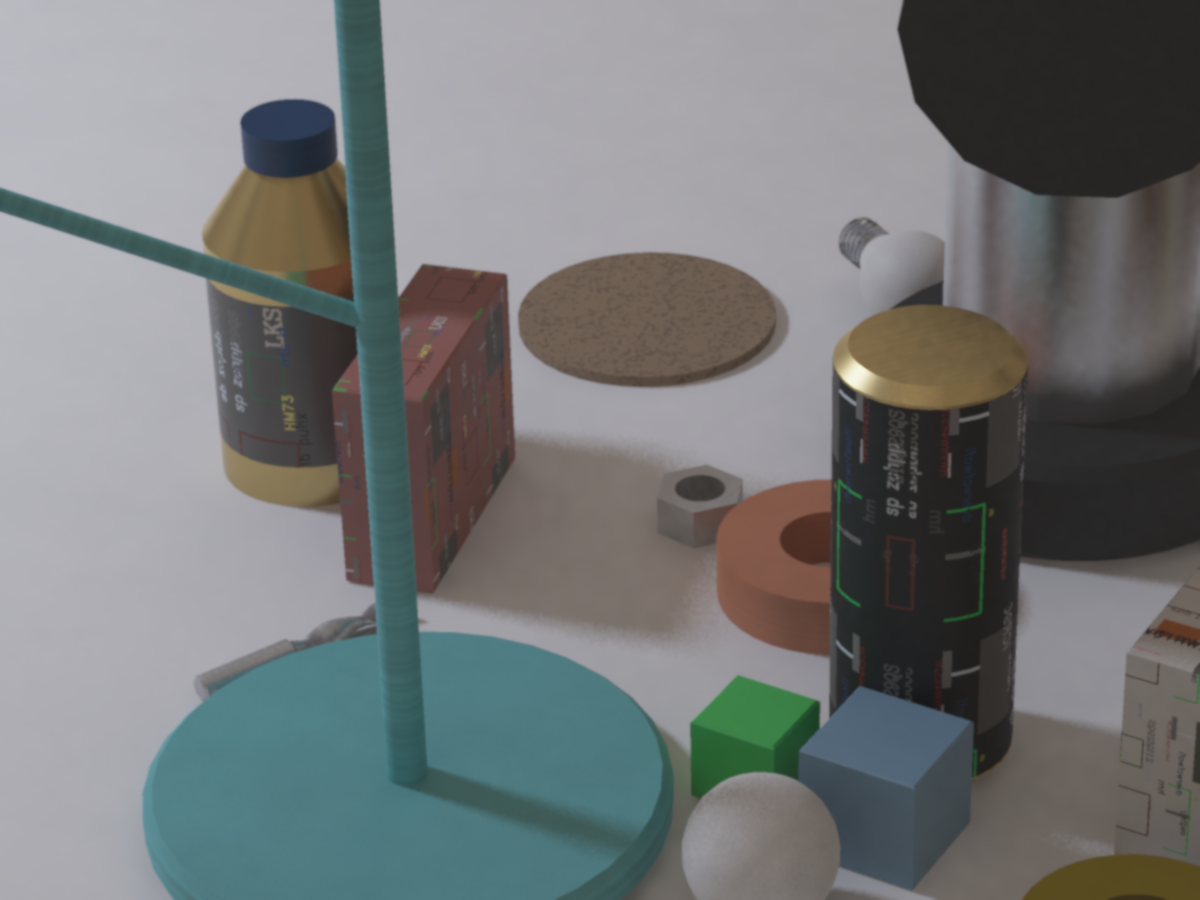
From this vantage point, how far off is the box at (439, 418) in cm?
Maybe 110.1 cm.

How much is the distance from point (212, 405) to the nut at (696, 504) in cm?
Best guess: 18.8 cm.

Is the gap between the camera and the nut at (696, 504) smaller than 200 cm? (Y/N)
Y.

